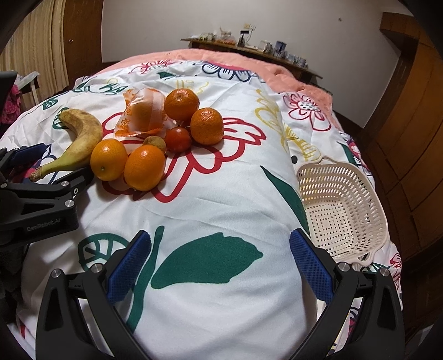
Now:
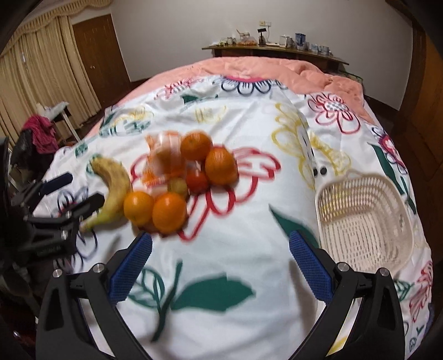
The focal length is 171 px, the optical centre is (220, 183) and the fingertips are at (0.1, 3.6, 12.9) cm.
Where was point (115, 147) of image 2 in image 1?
[87, 103]
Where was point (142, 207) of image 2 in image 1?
[113, 156]
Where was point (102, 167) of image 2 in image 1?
[73, 116]
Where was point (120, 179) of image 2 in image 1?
[93, 126]
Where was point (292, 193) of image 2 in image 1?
[279, 160]
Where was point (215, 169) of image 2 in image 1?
[205, 124]
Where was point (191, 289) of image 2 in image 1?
[177, 258]
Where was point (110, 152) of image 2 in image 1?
[81, 107]
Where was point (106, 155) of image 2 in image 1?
[77, 109]
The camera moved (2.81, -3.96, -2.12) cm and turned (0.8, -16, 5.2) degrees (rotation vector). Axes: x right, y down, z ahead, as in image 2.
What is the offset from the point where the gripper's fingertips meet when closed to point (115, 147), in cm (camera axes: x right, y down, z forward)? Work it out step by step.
Match in image 1: (87, 103)
Lens distortion: too large to triangulate
Depth ≈ 25.2 cm
Right of the camera ≈ -18.1 cm
Down from the camera ≈ -6.2 cm
From the fingertips = (right, down, depth) - fingertips = (-18.1, -6.2, 25.2) - (0.1, 3.6, 12.9) = (-18.2, -9.8, 12.3) cm
Is that point where the fingertips would close? no
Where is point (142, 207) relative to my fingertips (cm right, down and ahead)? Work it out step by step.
Match in image 1: (113, 156)
Lens distortion: too large to triangulate
Depth ≈ 16.5 cm
Right of the camera ≈ -8.2 cm
Down from the camera ≈ 2.5 cm
From the fingertips = (right, down, depth) - fingertips = (-8.2, 2.5, 16.5) - (0.1, 3.6, 12.9) = (-8.3, -1.1, 3.6) cm
Is that point where the fingertips would close? no
